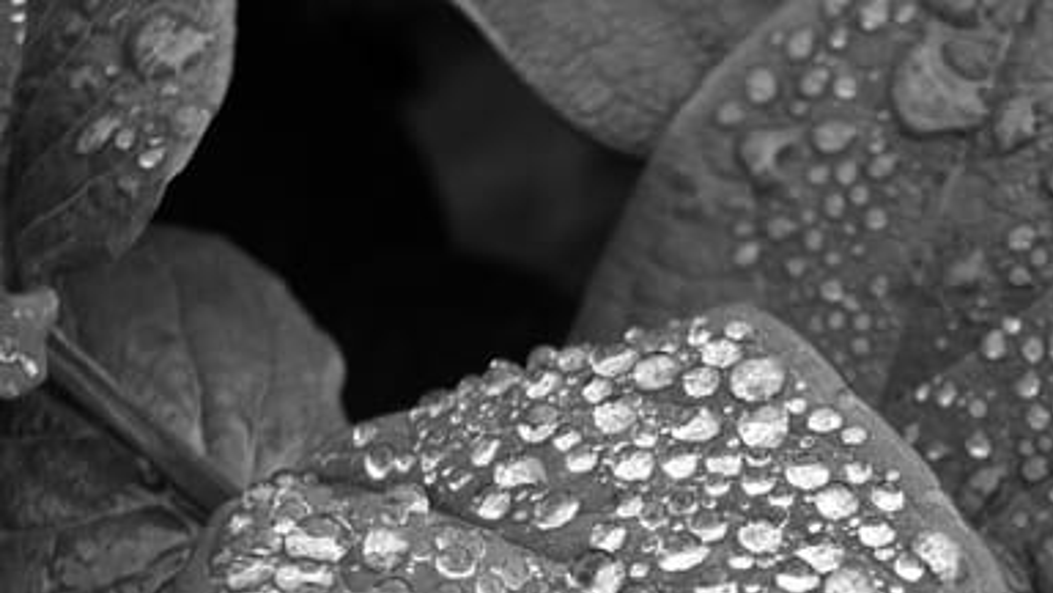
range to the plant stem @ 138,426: 231 millimeters
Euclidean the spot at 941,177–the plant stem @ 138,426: 63 millimeters
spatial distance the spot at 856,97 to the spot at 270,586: 67 millimeters
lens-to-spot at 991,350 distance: 225 millimeters
